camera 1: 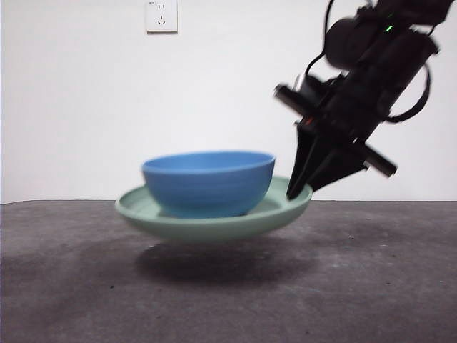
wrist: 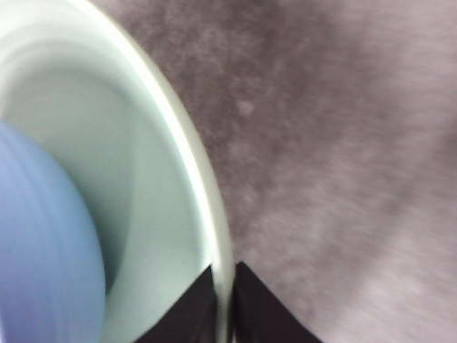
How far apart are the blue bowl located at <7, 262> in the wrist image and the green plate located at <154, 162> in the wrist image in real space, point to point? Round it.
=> Around 0.06 metres.
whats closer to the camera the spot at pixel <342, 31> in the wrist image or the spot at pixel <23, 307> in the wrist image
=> The spot at pixel <23, 307> in the wrist image.
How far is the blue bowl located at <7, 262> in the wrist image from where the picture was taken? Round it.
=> Around 0.13 metres.
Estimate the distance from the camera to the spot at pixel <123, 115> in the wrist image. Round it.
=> Around 0.16 metres.
